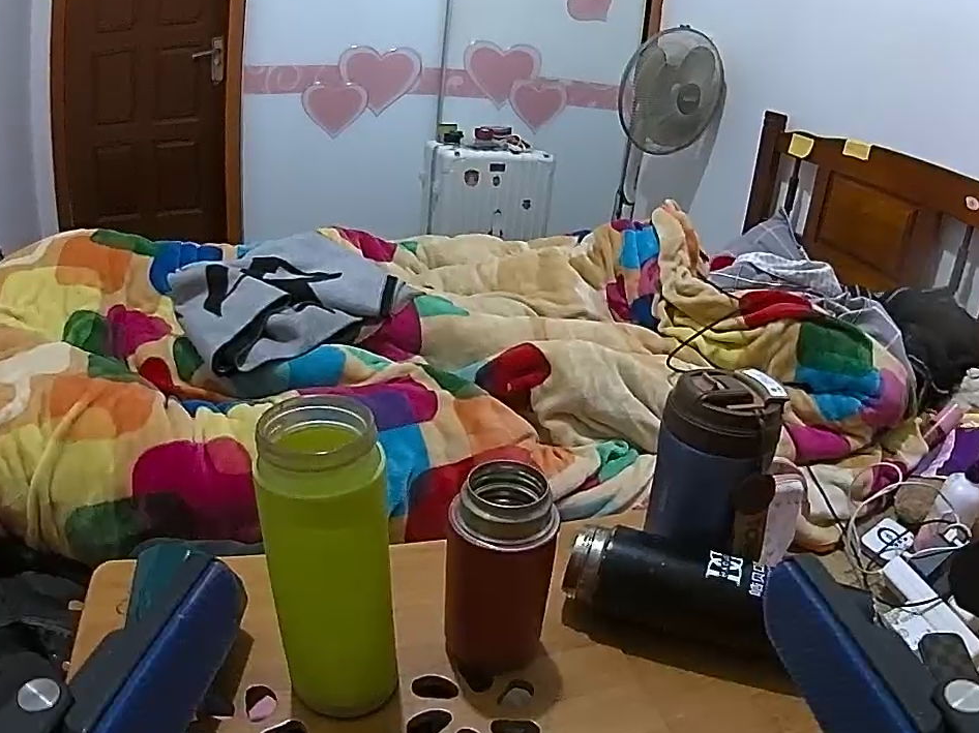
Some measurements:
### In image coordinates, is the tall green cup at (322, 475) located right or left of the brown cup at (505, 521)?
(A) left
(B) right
(A)

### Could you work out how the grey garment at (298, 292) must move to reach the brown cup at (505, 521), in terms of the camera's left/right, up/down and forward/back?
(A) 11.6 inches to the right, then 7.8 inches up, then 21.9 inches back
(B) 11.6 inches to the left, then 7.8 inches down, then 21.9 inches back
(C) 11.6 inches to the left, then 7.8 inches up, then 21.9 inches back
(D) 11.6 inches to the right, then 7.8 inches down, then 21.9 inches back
(D)

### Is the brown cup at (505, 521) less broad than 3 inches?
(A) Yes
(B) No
(A)

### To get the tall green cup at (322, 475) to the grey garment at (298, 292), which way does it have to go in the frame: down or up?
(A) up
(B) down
(A)

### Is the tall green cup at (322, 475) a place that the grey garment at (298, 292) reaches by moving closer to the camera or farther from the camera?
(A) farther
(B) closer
(B)

